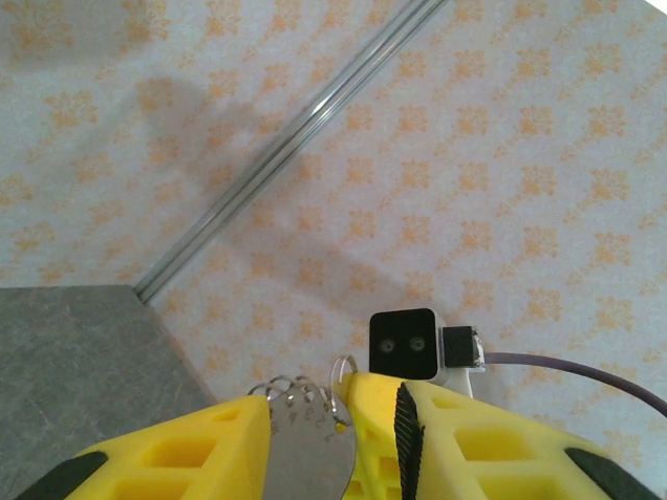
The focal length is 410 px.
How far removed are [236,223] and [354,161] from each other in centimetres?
25.1

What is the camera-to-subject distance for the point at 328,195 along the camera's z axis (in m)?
0.732

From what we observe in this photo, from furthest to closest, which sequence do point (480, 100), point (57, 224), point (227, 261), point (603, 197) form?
point (227, 261) → point (480, 100) → point (603, 197) → point (57, 224)

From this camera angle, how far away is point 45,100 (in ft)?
1.333

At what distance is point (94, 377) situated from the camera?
56.9cm

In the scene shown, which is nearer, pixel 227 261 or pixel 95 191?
pixel 95 191

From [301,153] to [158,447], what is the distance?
714mm

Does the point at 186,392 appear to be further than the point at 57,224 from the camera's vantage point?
Yes

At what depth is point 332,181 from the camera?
73.1 cm

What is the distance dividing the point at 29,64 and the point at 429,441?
469 mm

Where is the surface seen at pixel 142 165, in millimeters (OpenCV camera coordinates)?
(-265, -117, 565)

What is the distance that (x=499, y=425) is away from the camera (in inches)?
2.81

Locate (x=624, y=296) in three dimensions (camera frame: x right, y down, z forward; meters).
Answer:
(0.419, 0.067, 0.593)

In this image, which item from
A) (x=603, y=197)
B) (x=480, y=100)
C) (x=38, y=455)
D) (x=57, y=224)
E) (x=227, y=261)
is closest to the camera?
(x=38, y=455)

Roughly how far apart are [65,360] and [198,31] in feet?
1.504

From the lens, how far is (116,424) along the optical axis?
1.783 ft

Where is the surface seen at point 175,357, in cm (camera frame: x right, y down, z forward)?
(-28.3, 19.4, 73.2)

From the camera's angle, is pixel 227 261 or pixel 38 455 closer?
pixel 38 455

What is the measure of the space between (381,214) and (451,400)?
0.631 meters

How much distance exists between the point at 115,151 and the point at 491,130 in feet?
1.809

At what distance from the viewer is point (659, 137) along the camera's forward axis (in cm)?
59.2

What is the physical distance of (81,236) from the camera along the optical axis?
0.591 meters

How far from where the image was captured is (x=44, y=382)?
506 millimetres
